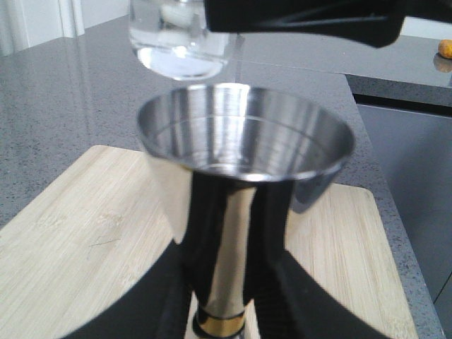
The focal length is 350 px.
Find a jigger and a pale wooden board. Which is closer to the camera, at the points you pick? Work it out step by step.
Jigger: pixel (244, 155), depth ~ 10.0 cm
Pale wooden board: pixel (78, 247), depth ~ 24.1 cm
Comparison: 10.0 < 24.1
Answer: jigger
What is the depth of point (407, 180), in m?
0.82
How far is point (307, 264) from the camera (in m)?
0.24
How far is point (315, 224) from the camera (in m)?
0.28
